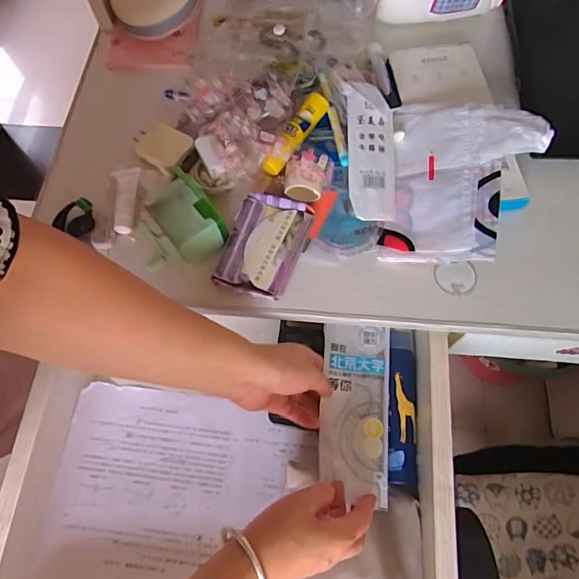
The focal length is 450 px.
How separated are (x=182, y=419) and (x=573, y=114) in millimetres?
708

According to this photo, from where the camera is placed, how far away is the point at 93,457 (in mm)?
516

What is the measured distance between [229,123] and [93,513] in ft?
1.46

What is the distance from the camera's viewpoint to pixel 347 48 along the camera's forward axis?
53.0 cm

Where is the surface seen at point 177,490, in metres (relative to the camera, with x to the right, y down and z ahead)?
(-0.126, 0.226, 0.503)

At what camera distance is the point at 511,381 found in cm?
111.8

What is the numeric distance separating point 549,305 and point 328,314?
0.685ft

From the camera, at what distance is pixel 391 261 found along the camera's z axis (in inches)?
17.39

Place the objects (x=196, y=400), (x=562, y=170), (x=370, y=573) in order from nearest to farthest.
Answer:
1. (x=370, y=573)
2. (x=562, y=170)
3. (x=196, y=400)

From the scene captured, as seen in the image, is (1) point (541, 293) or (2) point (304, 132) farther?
(2) point (304, 132)

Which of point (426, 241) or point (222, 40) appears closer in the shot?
point (426, 241)

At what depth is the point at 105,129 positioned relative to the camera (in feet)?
2.08

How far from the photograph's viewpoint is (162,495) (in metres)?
0.50

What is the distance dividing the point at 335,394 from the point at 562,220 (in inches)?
11.53

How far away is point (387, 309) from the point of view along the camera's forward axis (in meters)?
0.43

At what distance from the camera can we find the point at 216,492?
50.2 centimetres

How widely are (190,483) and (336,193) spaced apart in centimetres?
35.9

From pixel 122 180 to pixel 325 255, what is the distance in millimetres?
232

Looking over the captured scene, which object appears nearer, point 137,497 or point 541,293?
point 541,293

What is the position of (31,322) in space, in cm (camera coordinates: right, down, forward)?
(-16.6, 2.1, 28.7)

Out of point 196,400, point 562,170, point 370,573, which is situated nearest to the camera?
point 370,573

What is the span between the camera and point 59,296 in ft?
0.94

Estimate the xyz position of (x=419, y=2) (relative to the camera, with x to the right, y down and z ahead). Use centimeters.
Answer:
(15.3, -33.8, 52.8)
